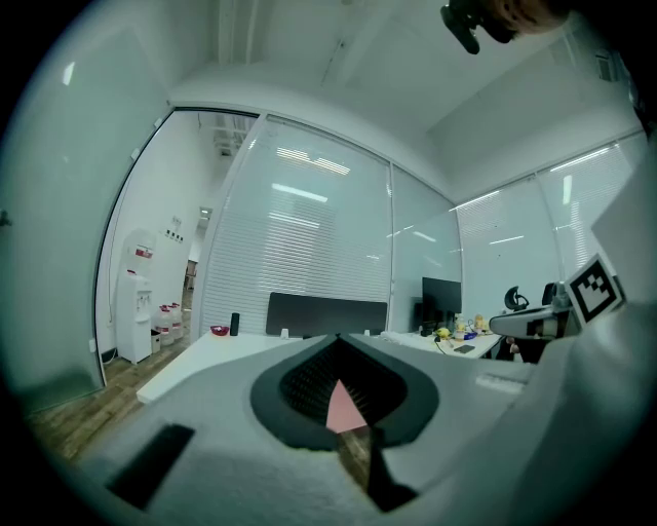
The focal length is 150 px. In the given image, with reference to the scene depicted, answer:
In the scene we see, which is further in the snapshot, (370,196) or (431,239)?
(431,239)

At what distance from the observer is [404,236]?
4.183ft

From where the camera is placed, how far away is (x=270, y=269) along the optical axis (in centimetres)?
84.5

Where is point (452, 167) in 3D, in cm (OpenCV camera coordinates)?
(175.7, -134.8, 175.9)

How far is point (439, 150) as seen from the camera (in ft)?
6.27

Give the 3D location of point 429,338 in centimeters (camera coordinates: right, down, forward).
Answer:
(64.9, 53.4, 88.0)

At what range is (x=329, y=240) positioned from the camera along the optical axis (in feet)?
3.29

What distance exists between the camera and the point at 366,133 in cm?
132.9

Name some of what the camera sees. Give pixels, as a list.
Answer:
- mat [344,407]

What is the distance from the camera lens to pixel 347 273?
1020 millimetres

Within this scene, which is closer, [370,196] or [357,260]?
[357,260]

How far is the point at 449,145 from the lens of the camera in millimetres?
1763

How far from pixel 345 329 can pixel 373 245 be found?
0.62 metres

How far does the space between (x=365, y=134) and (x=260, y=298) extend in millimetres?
1752

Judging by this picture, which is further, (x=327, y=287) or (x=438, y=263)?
(x=438, y=263)

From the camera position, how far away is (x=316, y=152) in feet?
3.50

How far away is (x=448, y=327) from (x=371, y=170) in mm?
1509

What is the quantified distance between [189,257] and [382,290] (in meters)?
3.42
